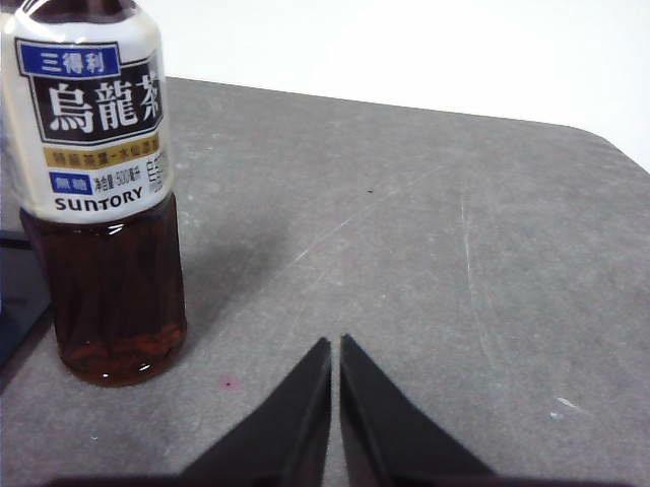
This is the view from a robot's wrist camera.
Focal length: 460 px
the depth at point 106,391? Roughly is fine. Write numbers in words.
two hundred thirty-two millimetres
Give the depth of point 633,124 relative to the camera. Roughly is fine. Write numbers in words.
six hundred ninety-one millimetres
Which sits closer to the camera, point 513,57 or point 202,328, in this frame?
point 202,328
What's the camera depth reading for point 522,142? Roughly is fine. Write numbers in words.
six hundred twenty-nine millimetres
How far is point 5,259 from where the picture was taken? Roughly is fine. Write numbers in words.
two hundred ninety-seven millimetres
